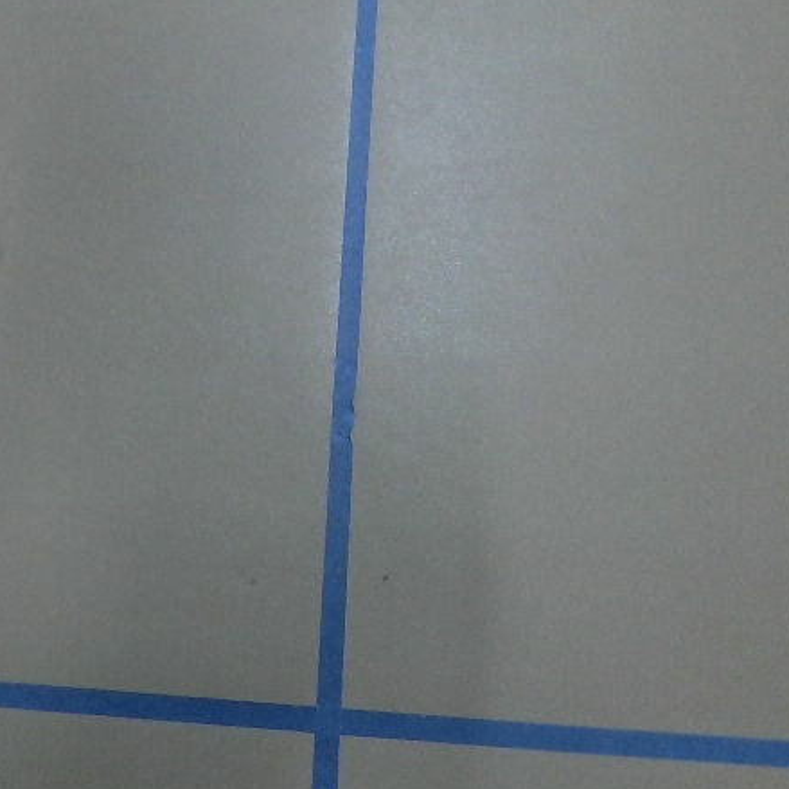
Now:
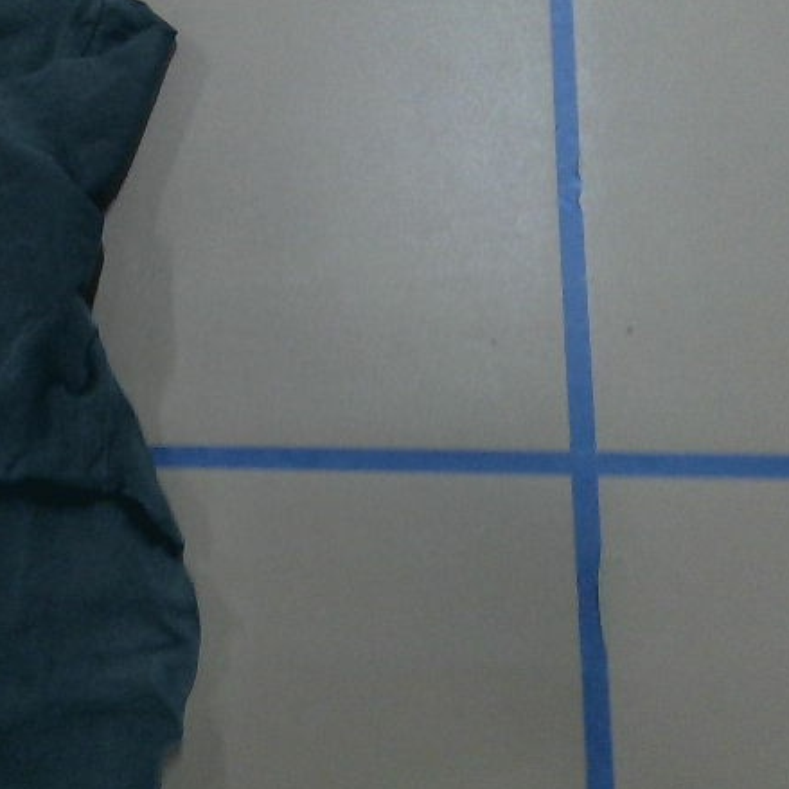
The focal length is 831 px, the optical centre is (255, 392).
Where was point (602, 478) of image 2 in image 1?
[344, 738]
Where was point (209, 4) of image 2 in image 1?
[7, 189]
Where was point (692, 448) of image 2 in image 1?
[436, 710]
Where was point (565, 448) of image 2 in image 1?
[311, 702]
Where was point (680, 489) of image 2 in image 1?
[420, 754]
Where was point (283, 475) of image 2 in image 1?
[26, 715]
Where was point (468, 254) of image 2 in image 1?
[238, 485]
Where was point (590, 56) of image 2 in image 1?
[375, 285]
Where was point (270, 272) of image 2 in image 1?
[37, 488]
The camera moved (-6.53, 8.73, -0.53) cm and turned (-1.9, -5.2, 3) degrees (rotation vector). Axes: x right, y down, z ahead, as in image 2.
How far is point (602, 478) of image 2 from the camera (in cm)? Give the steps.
Match in image 1: (344, 738)
Lens distortion: small
Without the rotation = (344, 738) rotated by (1.9, 5.2, -3) degrees = (437, 704)
Disparity in y = 704 - 478 = 226 px
Pixels from centre = 704 - 392 = 312 px
Depth = (focal length × move down - pixels from centre × move ahead) / disparity = (831 × 8.73 - 312 × (-0.53)) / 226 = (7254.63 - (-165.36)) / 226 = 7419.99 / 226 = 32.8 cm
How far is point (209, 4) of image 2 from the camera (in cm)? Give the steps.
Match in image 1: (7, 189)
Lens distortion: small
Without the rotation = (7, 189) rotated by (1.9, 5.2, -3) degrees = (75, 176)
Disparity in y = 176 - 4 = 172 px
Pixels from centre = 176 - 392 = -216 px
Depth = (focal length × move down - pixels from centre × move ahead) / disparity = (831 × 8.73 - (-216) × (-0.53)) / 172 = (7254.63 - 114.48) / 172 = 7140.15 / 172 = 41.5 cm
